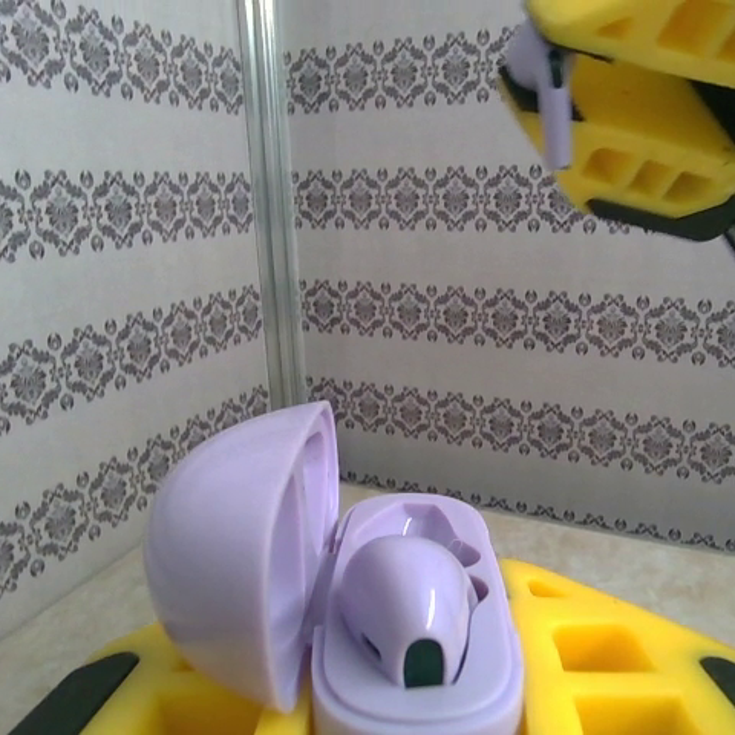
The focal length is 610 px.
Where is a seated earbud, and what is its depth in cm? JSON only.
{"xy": [398, 604], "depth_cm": 5.7}
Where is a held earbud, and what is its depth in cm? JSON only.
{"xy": [539, 68], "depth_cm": 12.5}
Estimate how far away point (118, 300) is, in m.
0.576
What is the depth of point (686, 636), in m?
0.066
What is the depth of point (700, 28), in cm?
11.8
